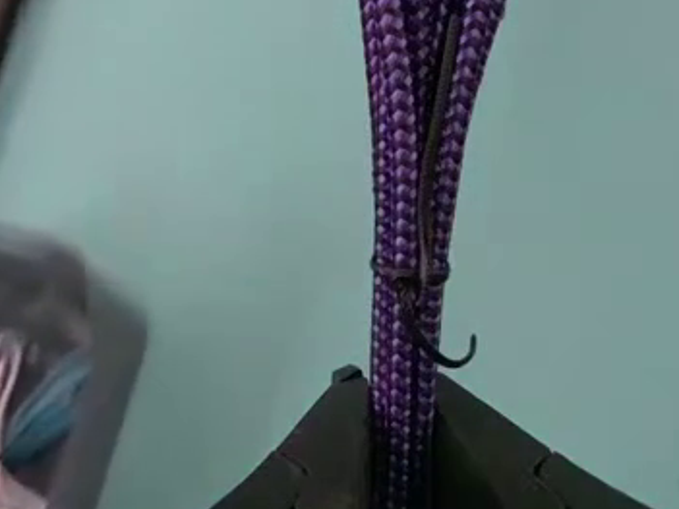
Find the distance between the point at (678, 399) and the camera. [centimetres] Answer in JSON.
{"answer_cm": 30.5}
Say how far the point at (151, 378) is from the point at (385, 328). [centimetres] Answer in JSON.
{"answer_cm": 27.3}
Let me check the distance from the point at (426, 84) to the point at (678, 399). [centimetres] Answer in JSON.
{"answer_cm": 28.6}
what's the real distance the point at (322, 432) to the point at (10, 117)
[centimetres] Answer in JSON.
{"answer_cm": 38.7}
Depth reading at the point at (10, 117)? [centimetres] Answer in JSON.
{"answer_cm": 39.1}
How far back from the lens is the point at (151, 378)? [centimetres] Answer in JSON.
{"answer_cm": 33.3}
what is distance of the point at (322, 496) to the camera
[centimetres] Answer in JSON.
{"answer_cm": 6.2}
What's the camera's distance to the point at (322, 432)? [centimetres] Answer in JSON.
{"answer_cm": 7.9}
